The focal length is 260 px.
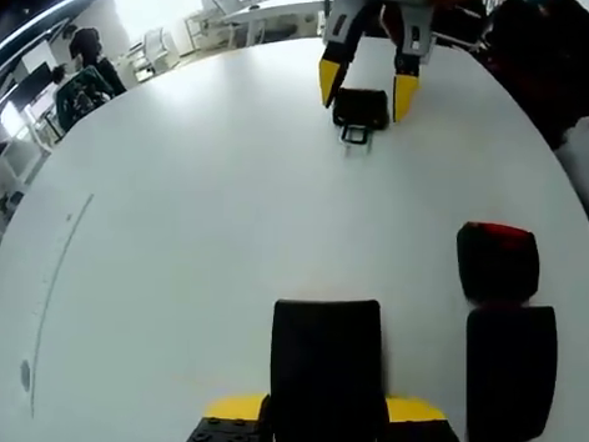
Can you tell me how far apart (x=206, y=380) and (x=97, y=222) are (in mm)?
228

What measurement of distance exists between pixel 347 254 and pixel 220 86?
34.6 centimetres

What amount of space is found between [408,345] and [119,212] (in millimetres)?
290

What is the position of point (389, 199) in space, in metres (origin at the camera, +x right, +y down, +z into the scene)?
(0.068, -0.017, 0.181)

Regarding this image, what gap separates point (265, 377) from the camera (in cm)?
12.7

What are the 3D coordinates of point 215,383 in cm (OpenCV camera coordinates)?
(-4.9, 9.2, 12.9)

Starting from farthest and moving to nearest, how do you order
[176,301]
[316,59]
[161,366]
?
[316,59]
[176,301]
[161,366]

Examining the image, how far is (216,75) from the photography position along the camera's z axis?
41.1 cm

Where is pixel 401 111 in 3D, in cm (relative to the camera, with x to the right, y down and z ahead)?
(9.1, -10.2, 21.1)

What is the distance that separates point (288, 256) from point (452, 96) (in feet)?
0.922

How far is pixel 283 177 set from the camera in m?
0.212

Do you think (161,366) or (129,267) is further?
(129,267)

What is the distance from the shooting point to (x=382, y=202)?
18.0 cm

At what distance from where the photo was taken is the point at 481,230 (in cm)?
12.4

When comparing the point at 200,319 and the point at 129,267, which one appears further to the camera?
the point at 129,267

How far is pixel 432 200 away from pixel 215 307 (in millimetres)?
168

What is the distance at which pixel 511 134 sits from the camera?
0.211 meters

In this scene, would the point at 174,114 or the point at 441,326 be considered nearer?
the point at 441,326

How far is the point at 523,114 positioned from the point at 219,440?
1.413ft

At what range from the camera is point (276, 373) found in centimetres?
9.7

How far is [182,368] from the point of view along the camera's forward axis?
0.138 metres

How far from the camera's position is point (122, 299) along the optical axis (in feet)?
0.583

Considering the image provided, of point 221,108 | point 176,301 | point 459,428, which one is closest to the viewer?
point 459,428
